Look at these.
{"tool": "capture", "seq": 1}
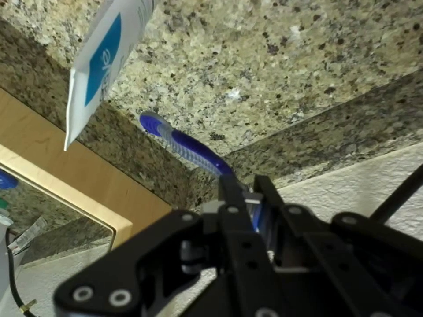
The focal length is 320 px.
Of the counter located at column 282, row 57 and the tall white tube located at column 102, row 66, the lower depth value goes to the tall white tube.
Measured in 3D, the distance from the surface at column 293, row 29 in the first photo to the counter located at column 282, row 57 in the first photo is 3.2 centimetres.
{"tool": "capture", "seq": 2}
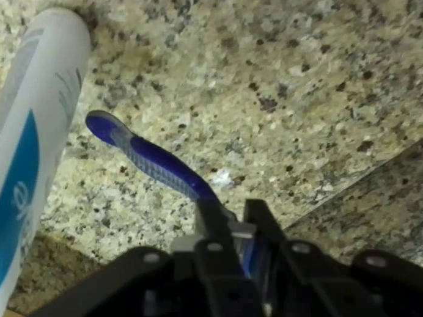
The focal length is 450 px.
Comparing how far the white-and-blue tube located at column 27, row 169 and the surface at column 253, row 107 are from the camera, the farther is the surface at column 253, row 107.
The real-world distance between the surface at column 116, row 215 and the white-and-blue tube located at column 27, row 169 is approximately 23.0 centimetres.
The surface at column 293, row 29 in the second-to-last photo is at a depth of 32.0 centimetres.
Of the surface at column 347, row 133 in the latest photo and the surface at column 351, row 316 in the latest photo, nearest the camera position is the surface at column 351, row 316 in the latest photo.
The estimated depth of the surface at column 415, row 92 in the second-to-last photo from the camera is 32.6 centimetres.
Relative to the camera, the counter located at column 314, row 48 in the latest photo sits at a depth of 28.9 centimetres.
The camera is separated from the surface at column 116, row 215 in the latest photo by 36.8 centimetres.
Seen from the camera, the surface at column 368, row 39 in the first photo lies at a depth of 32.0 centimetres.
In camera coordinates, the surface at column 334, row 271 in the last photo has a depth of 12.1 centimetres.
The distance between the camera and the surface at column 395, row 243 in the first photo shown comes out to 11.1 centimetres.
